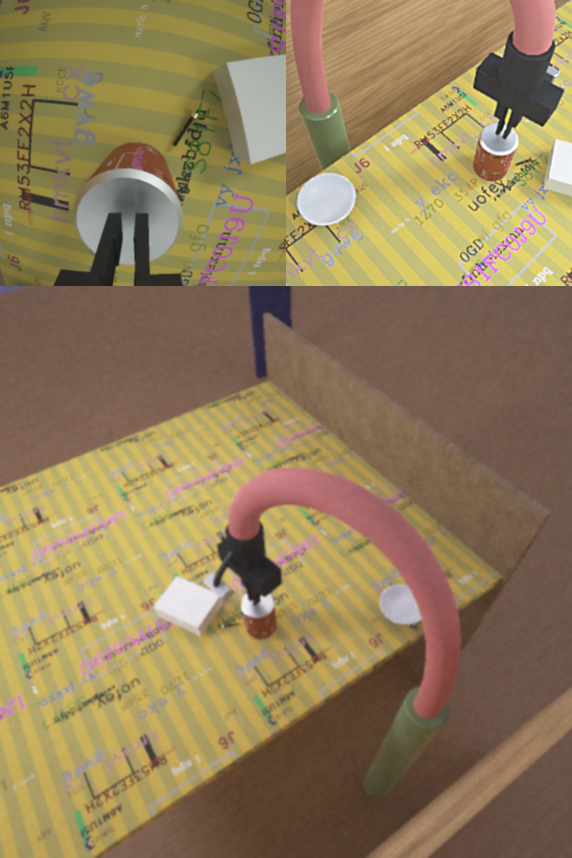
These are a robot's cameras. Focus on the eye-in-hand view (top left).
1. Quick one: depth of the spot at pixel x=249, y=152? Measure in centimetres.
17.8
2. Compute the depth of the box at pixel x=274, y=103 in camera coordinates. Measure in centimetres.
17.0
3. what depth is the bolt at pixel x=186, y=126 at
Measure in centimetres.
21.2
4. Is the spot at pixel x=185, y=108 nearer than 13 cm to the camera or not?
no
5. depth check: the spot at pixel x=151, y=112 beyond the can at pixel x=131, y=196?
yes
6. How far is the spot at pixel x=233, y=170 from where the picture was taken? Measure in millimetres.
225
